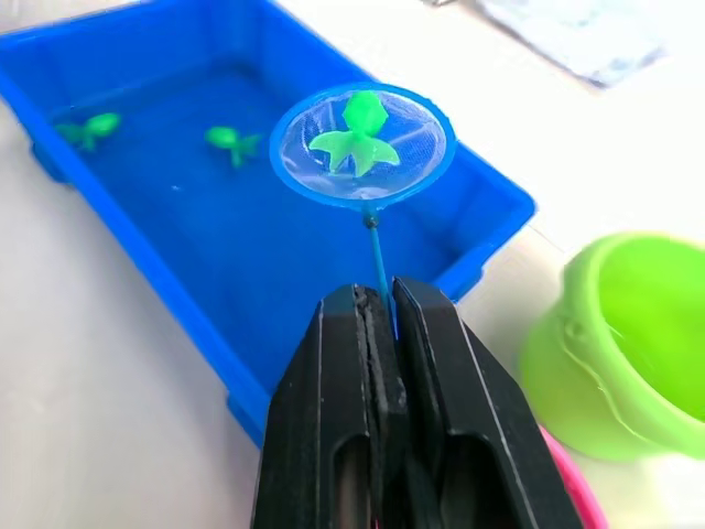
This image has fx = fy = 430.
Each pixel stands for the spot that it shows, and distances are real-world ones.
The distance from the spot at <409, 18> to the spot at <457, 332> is 0.560 m.
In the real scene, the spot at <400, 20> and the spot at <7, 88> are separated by 0.428 m, point to point.
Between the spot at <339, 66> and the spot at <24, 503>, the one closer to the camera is the spot at <24, 503>.
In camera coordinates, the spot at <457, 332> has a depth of 0.069 m.
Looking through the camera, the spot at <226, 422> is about 0.235 m away.
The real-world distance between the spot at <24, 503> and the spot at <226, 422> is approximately 0.096 m.
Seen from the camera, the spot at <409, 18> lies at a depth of 0.531 m.
